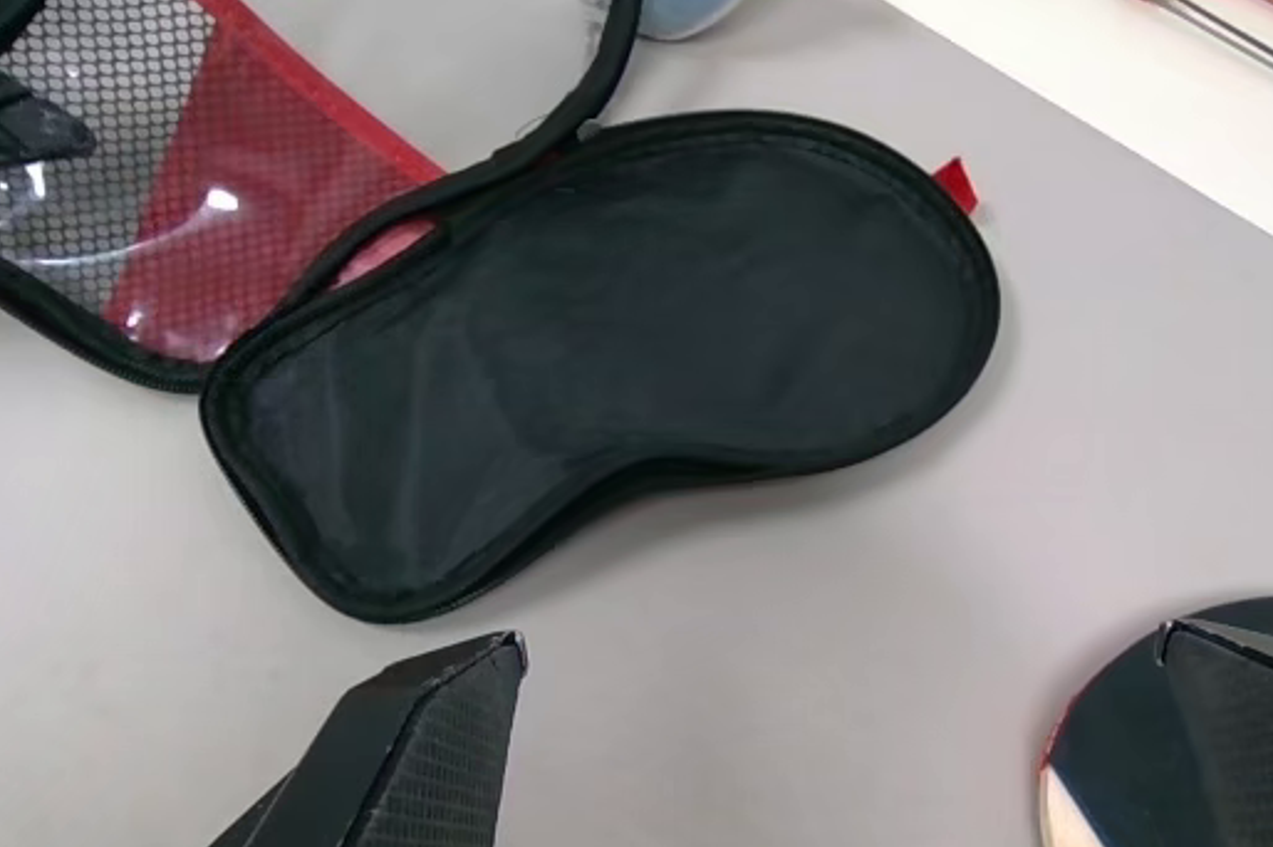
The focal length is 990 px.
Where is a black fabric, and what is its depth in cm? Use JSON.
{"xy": [712, 298], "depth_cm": 34.9}
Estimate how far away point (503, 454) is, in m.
0.30
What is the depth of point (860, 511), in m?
0.31
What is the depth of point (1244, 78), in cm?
46.1
